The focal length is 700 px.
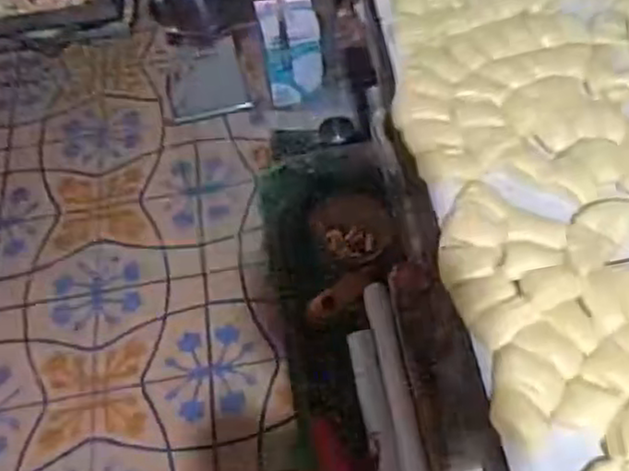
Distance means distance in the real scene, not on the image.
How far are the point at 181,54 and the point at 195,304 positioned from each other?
0.669m

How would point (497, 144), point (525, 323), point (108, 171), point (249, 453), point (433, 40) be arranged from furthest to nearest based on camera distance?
1. point (108, 171)
2. point (249, 453)
3. point (433, 40)
4. point (497, 144)
5. point (525, 323)

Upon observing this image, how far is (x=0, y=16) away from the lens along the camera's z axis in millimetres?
2159

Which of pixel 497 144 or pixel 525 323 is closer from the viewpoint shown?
pixel 525 323

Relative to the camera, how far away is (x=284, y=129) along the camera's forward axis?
5.352ft

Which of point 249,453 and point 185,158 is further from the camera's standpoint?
point 185,158

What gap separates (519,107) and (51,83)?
1.721 meters

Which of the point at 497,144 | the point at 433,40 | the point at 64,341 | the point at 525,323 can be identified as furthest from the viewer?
the point at 64,341

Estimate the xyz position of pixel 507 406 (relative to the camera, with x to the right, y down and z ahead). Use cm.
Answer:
(14.3, 12.6, 50.2)

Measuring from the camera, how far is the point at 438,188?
2.001ft

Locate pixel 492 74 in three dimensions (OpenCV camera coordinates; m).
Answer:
(0.171, -0.155, 0.660)

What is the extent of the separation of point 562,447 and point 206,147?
149.7 cm

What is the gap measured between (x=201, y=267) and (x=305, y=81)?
1.639 feet

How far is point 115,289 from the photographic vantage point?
5.508 feet

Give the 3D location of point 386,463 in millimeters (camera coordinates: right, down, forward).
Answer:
(68, 211, 637)

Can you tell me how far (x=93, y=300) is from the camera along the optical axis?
1.664m

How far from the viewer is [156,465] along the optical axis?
1447 millimetres

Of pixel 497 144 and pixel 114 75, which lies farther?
pixel 114 75

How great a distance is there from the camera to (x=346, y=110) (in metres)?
1.630

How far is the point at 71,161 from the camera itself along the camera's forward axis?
1.813 meters

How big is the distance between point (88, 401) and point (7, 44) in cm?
117.2

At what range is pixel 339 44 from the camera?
1.573 metres

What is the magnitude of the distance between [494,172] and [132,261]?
1259 mm
